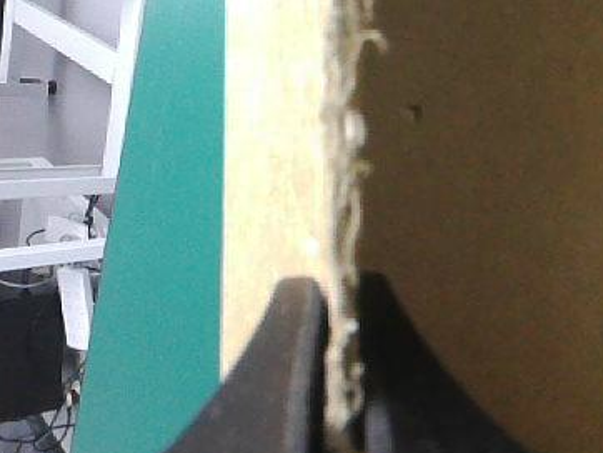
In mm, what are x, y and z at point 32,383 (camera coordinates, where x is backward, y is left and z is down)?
(-2635, 815, 470)

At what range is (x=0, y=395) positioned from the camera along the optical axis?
258.6 centimetres

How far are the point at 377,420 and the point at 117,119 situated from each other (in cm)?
247.2

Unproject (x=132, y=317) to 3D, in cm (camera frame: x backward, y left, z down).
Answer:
(-62.4, 12.4, 6.5)

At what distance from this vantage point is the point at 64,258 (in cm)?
238.7

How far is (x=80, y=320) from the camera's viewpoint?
2614mm

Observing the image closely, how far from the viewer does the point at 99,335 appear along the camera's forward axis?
0.69 meters

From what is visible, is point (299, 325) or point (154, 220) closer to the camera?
point (299, 325)

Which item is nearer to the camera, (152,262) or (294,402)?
(294,402)

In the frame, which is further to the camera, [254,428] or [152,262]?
[152,262]

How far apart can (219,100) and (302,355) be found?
41.4cm

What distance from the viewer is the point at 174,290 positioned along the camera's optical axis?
566mm

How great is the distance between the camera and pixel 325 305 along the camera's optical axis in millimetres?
107

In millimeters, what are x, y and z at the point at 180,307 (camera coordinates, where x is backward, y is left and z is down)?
(-558, 79, 52)

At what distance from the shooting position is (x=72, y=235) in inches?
107.70

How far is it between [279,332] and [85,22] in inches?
117.88

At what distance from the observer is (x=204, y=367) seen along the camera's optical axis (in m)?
0.54

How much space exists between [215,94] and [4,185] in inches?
77.91

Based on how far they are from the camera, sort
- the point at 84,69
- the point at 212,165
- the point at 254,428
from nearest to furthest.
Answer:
the point at 254,428 → the point at 212,165 → the point at 84,69

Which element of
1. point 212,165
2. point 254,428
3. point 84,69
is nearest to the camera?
point 254,428

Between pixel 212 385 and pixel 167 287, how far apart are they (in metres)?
0.08

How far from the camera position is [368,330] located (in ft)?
0.33

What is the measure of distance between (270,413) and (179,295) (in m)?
0.48
